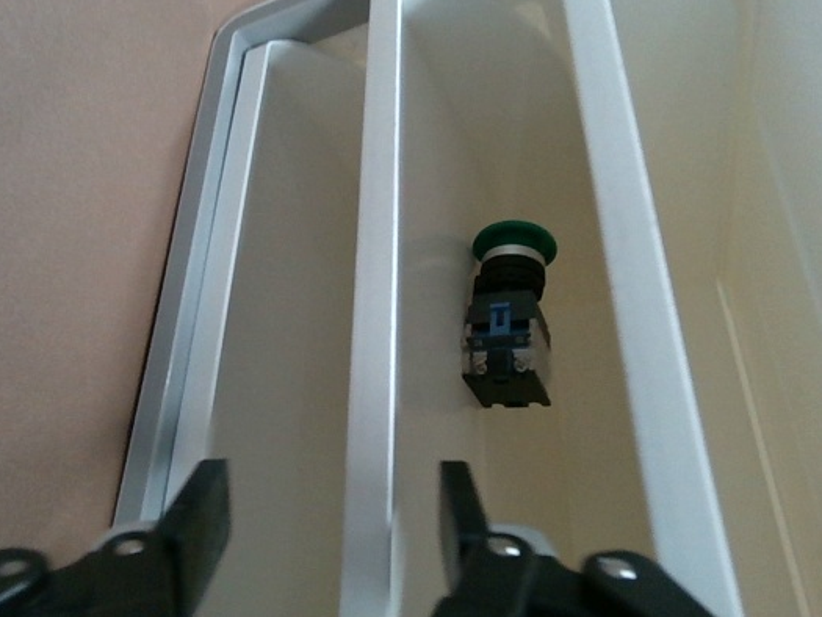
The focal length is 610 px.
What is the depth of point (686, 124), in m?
0.30
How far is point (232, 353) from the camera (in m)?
0.20
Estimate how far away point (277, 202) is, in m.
0.24
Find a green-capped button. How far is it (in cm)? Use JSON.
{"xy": [514, 230], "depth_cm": 28.0}
